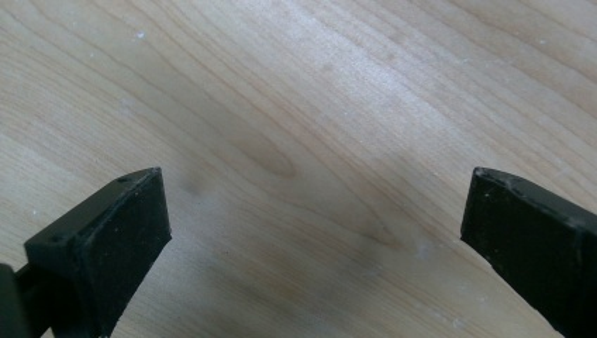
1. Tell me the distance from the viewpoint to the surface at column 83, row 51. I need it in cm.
~9.8 cm
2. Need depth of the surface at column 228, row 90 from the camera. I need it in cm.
~10.3 cm
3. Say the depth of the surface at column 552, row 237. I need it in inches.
~2.4 in
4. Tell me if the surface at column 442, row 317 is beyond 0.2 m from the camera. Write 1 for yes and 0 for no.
0
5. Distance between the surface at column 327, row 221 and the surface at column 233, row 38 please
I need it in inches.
~2.8 in
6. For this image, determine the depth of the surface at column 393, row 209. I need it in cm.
~11.4 cm
